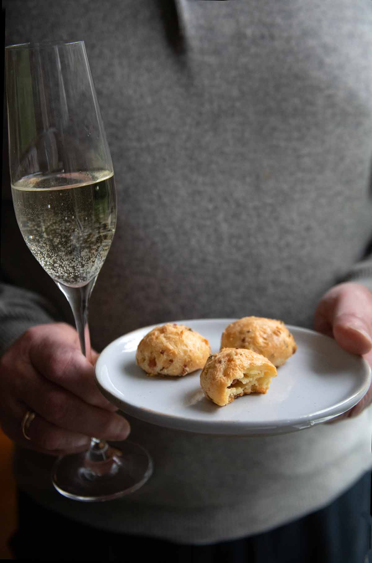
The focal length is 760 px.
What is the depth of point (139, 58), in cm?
51.9
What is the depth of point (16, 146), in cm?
39.1
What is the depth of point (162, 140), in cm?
52.6
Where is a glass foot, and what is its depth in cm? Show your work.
Position in the image: (102, 471)
Edges: (53, 482), (152, 462)
Apparent size = √((152 − 53)² + (482 − 462)²) = 101 px
Real size ≈ 6.3 cm
Depth = focal length × real size / apparent size = 760 × 6.3 / 101 = 47.4 cm
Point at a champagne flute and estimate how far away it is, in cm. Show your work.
Position in the image: (66, 220)
Edges: (42, 44), (106, 497)
Apparent size = √((106 − 42)² + (497 − 44)²) = 457 px
Real size ≈ 23.4 cm
Depth = focal length × real size / apparent size = 760 × 23.4 / 457 = 38.9 cm
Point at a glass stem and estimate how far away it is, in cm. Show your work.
Position in the image: (84, 337)
Edges: (77, 287), (99, 461)
Apparent size = √((99 − 77)² + (461 − 287)²) = 175 px
Real size ≈ 9.9 cm
Depth = focal length × real size / apparent size = 760 × 9.9 / 175 = 43.0 cm
